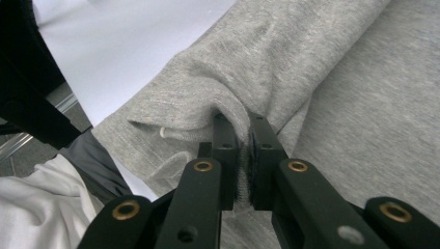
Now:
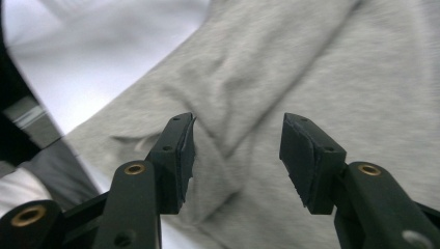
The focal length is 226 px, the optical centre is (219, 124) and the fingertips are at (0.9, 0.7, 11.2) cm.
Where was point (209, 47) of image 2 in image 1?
[250, 14]
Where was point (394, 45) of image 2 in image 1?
out of view
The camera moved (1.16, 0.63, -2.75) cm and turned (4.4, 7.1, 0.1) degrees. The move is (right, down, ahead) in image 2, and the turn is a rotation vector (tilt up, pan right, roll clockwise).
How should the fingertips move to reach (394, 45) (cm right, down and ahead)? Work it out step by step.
Same point in image 1: out of view, so can't triangulate
Depth by eye ≈ 19.0 cm
Right of the camera ≈ 14.9 cm
Down from the camera ≈ -6.7 cm
Offset = (right, down, depth) - fingertips = (14.9, -6.7, 19.0) - (0.9, 0.7, 11.2) = (14.0, -7.4, 7.8) cm
If I closed now, would that point be between the fingertips? no
